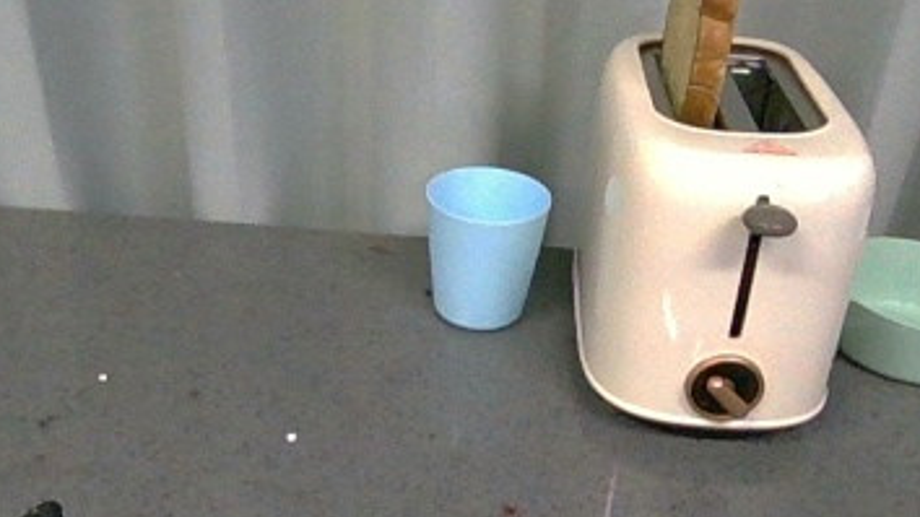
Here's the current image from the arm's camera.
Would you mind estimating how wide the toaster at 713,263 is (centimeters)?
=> 13.3 centimeters
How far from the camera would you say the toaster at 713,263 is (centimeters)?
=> 50.6 centimeters
